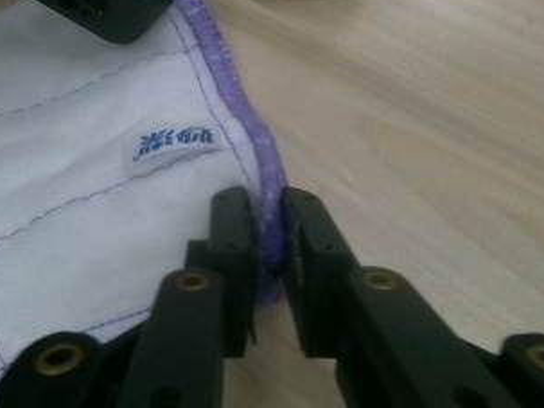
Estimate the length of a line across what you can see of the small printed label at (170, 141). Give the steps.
Actual span ≈ 2.4 cm
Edges: (126, 156), (211, 128)
Span in pixels = √((211 − 126)² + (156 − 128)²) = 89 px
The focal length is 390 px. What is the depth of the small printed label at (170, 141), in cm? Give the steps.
Distance from the camera = focal length × actual span / span in pixels = 390 × 2.4 / 89 = 10.5 cm
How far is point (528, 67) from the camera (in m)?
0.129
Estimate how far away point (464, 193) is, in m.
0.118
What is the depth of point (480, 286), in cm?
11.0
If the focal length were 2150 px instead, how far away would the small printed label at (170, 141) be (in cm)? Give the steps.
Distance from the camera = focal length × actual span / span in pixels = 2150 × 2.4 / 89 = 58.0 cm
